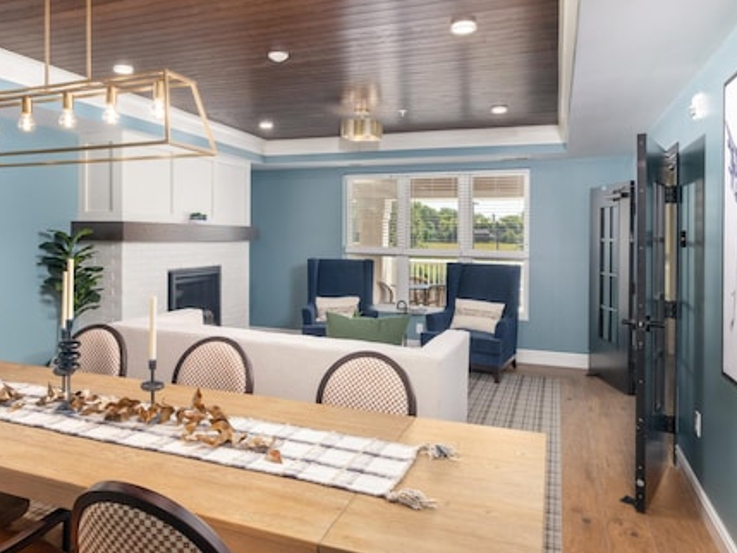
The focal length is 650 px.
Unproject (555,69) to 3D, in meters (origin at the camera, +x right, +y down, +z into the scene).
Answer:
(1.11, -1.24, 4.05)

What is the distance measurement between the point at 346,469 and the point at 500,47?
2.75 m

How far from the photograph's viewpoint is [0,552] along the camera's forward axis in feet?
4.31

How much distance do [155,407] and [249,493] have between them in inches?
26.3

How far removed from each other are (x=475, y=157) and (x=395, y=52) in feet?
8.81

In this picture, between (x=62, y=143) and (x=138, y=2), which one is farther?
(x=62, y=143)

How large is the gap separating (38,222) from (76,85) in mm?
3127

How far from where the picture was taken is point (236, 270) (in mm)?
6804

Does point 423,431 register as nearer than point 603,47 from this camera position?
Yes

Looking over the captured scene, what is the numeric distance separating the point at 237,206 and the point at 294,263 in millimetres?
1005

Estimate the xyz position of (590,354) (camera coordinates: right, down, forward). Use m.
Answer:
(2.04, 0.73, 6.20)

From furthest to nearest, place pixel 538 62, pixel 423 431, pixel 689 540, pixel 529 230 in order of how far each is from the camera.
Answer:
pixel 529 230 → pixel 538 62 → pixel 689 540 → pixel 423 431

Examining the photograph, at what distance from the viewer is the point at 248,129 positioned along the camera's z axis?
6.15m

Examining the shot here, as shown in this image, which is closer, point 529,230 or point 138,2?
point 138,2

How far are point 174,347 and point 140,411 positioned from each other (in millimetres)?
1535

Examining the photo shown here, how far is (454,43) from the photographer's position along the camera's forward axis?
3.52 metres

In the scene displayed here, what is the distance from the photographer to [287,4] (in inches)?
115

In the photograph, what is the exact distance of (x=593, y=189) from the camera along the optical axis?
240 inches

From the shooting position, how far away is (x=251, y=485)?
1.44m

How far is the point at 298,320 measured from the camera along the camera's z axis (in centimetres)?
734

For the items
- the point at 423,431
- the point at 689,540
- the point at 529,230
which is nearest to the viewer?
the point at 423,431

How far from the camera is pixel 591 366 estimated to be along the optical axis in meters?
6.09

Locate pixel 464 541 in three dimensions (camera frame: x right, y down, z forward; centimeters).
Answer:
(18, 50, 122)
